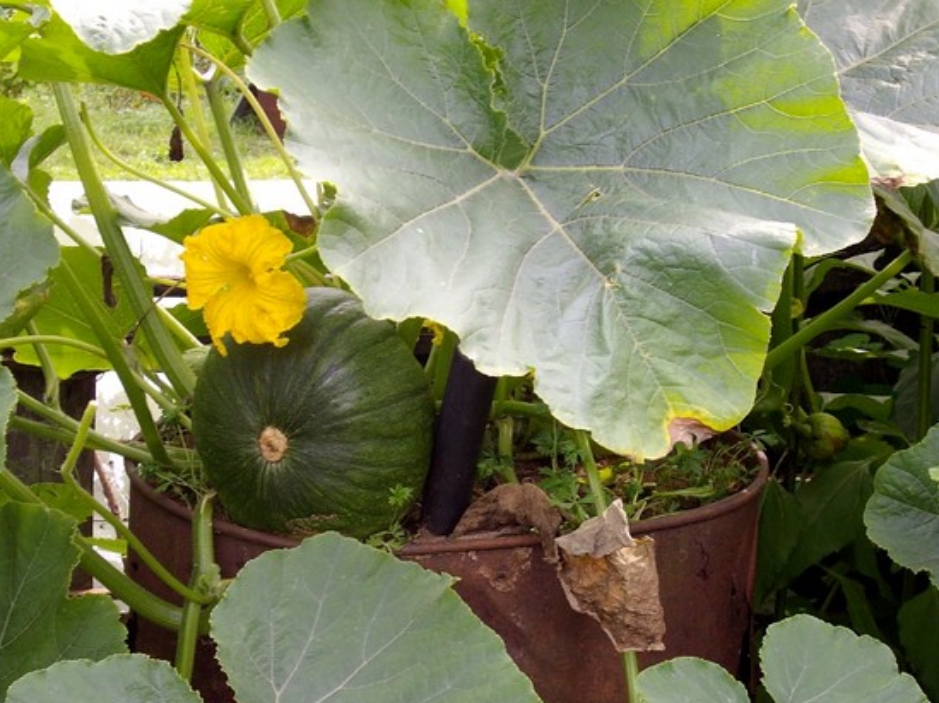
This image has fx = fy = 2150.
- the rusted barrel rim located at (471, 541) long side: 0.6 meters
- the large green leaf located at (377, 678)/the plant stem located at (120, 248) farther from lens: The plant stem
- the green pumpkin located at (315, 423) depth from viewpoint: 2.0 meters
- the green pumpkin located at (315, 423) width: 0.2 meters
